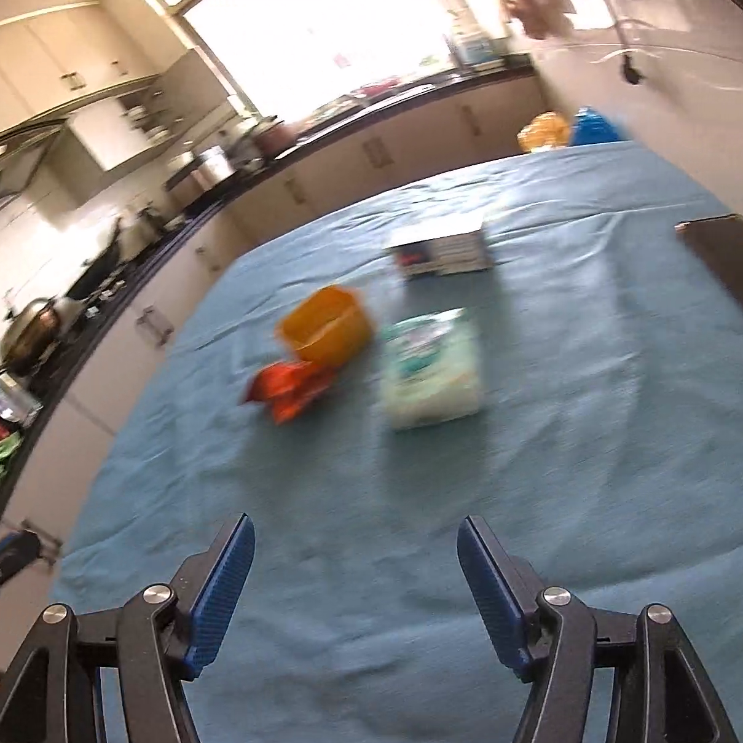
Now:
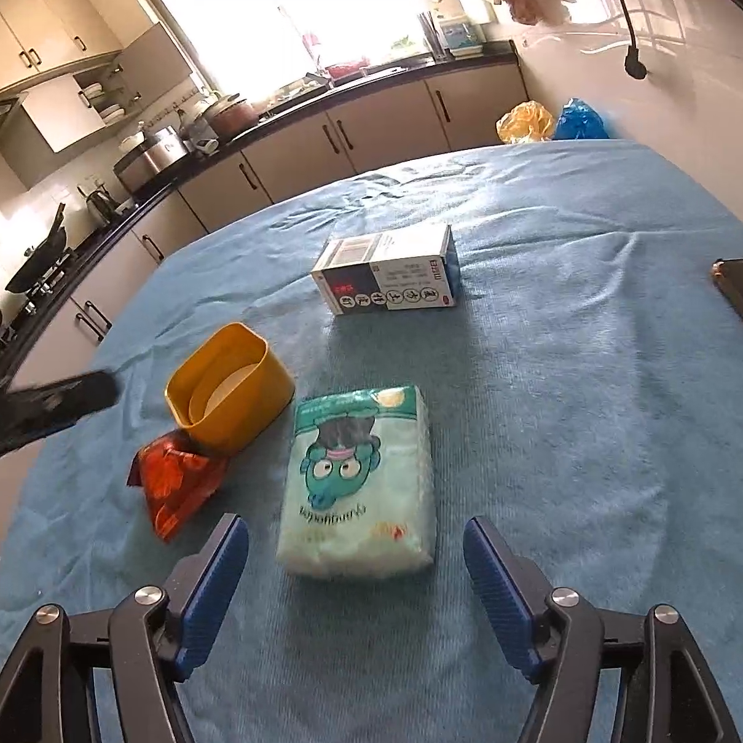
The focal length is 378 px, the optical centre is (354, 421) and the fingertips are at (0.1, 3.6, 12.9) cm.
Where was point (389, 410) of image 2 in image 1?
[451, 320]
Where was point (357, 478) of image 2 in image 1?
[432, 356]
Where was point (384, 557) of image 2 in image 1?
[454, 398]
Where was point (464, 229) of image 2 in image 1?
[492, 220]
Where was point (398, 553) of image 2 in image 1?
[463, 393]
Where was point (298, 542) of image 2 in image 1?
[395, 399]
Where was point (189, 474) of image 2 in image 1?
[305, 377]
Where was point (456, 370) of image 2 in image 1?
[493, 304]
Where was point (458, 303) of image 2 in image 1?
[490, 267]
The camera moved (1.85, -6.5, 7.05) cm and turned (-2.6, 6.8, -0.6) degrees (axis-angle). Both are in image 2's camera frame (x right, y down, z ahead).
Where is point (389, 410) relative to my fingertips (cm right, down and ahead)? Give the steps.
Same point in image 1: (451, 320)
Lens distortion: small
Without the rotation = (451, 320) rotated by (2.6, -6.8, 0.6) degrees = (406, 305)
Disparity in y = 305 - 410 = -105 px
Pixels from centre = 305 - 421 = -116 px
Depth = (focal length × move down - pixels from centre × move ahead) / disparity = (378 × (-6.5) - (-116) × 7.05) / (-105) = (-2457 - (-817.8)) / (-105) = -1639.2 / (-105) = 15.6 cm
Right of the camera = (x - centre x) × depth / focal length = (389 - 354) × 15.6 / 378 = 1.4 cm
Down from the camera = (y - centre y) × depth / focal length = (410 - 421) × 15.6 / 378 = -0.5 cm
Offset = (right, down, depth) - fingertips = (1.4, -0.5, 15.6) - (0.1, 3.6, 12.9) = (1.3, -4.1, 2.7) cm
Would the fingertips close on that exact spot? no
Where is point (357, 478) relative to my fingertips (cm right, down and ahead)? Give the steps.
Same point in image 1: (432, 356)
Lens distortion: small
Without the rotation = (432, 356) rotated by (2.6, -6.8, 0.6) degrees = (387, 340)
Disparity in y = 340 - 478 = -138 px
Pixels from centre = 340 - 421 = -81 px
Depth = (focal length × move down - pixels from centre × move ahead) / disparity = (378 × (-6.5) - (-81) × 7.05) / (-138) = (-2457 - (-571.05)) / (-138) = -1885.95 / (-138) = 13.7 cm
Right of the camera = (x - centre x) × depth / focal length = (357 - 354) × 13.7 / 378 = 0.1 cm
Down from the camera = (y - centre y) × depth / focal length = (478 - 421) × 13.7 / 378 = 2.1 cm
Offset = (right, down, depth) - fingertips = (0.1, 2.1, 13.7) - (0.1, 3.6, 12.9) = (0.0, -1.5, 0.8) cm
Would the fingertips close on that exact spot? maybe
